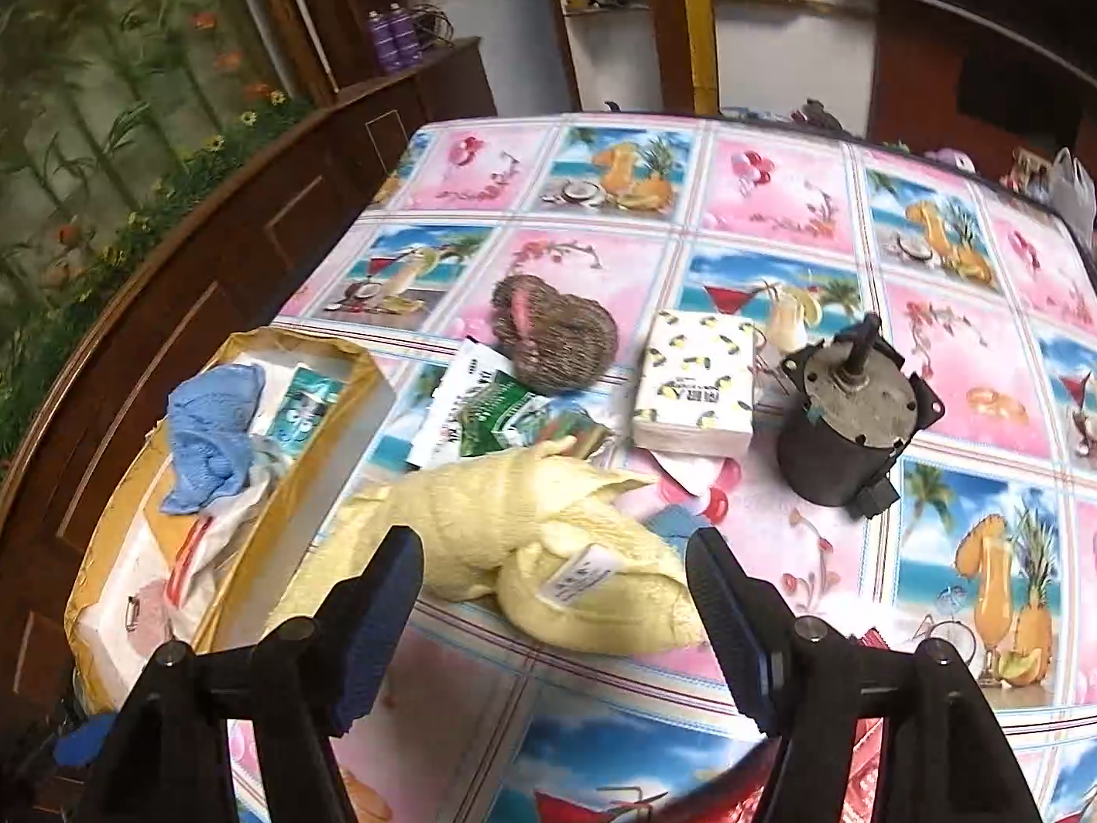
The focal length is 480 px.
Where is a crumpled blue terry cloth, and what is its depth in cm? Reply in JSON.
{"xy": [212, 439], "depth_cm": 22.5}
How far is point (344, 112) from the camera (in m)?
1.026
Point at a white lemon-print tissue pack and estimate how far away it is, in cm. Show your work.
Location: (696, 388)
Edges: (639, 376), (753, 391)
Apparent span = sqrt((753 - 639)^2 + (391 - 376)^2) = 115 px
Real span: about 5.3 cm
Distance from the camera = focal length * real span / apparent span = 480 * 5.3 / 115 = 22.1 cm
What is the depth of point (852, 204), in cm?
31.5
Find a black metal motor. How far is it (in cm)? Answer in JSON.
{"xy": [851, 423], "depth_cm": 15.9}
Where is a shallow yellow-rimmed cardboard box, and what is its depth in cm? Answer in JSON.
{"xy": [305, 497], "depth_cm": 22.5}
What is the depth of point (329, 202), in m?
1.114
